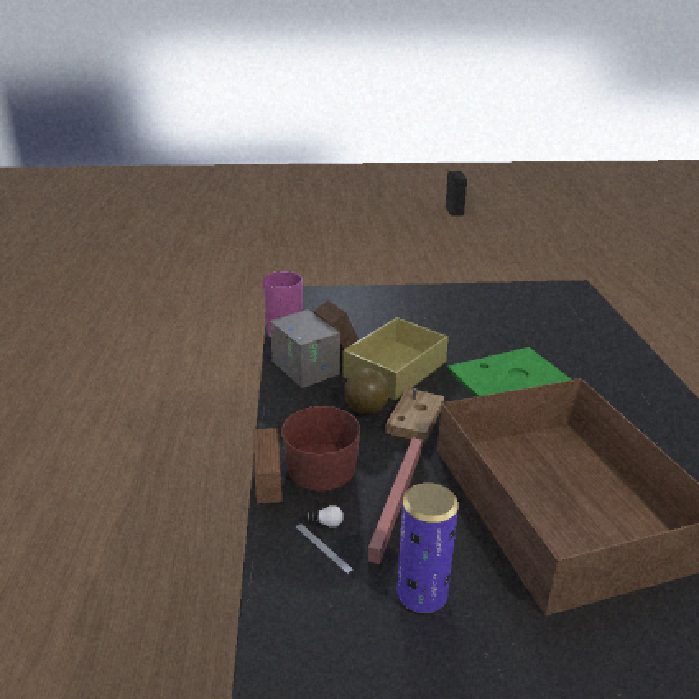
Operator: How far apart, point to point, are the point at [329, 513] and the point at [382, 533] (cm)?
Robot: 6.7
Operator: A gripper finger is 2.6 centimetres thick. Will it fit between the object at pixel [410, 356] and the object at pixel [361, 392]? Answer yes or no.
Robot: No.
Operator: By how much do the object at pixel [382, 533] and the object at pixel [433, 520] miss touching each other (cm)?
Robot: 3.2
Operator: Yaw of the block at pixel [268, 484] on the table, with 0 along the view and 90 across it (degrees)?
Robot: 8
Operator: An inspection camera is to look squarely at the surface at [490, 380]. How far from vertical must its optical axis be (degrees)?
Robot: 0
